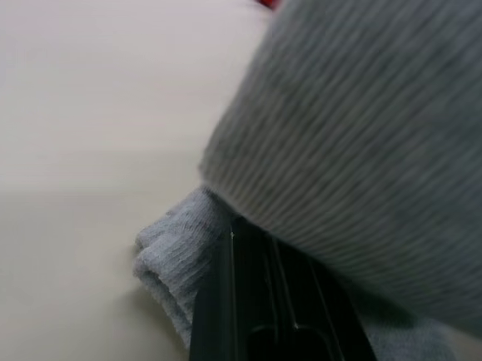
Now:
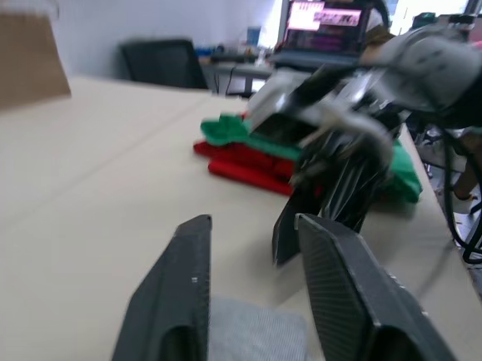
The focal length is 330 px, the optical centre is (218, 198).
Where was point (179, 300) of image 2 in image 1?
on the gripper
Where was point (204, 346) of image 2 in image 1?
on the gripper
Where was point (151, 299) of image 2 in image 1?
on the gripper
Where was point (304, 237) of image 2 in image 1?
on the gripper
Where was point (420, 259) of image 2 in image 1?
out of view
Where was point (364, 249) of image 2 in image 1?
on the gripper
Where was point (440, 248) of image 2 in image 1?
out of view
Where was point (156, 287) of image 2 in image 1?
on the gripper
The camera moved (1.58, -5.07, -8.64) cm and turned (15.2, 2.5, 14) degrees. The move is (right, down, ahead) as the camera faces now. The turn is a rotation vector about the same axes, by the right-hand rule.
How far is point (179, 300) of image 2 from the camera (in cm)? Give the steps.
Match in image 1: it moves with the camera, so can't triangulate
Estimated depth: about 6.2 cm
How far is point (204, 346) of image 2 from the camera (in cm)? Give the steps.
Match in image 1: it moves with the camera, so can't triangulate
Estimated depth: about 6.3 cm
